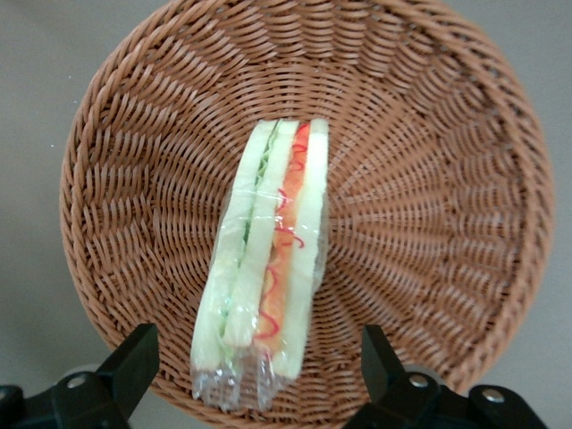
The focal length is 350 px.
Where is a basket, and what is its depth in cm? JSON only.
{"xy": [447, 179], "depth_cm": 23.8}
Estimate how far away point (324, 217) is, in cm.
19.7
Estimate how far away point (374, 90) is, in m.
0.228
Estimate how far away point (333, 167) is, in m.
0.234
